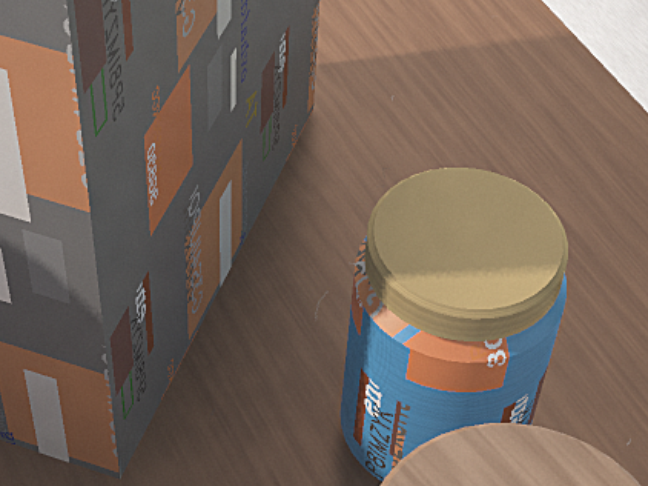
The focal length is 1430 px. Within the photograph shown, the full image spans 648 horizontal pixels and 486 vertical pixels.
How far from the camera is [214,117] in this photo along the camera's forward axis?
0.488m

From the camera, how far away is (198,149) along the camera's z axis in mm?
481

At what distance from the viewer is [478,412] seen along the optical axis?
45.7cm

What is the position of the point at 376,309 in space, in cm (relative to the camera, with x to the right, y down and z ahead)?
(1.7, 2.1, 44.5)

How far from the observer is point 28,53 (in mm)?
360

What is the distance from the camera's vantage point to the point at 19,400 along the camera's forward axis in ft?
1.589

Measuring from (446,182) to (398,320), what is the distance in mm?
50

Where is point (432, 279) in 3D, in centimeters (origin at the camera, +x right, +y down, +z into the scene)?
(3.3, 1.1, 43.1)

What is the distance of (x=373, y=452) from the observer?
49.1 cm

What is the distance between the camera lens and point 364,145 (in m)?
0.618

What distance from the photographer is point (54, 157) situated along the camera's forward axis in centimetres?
38.6

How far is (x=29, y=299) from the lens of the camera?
1.438ft

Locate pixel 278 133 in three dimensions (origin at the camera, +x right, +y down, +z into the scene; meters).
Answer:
(-0.018, -0.045, 0.581)
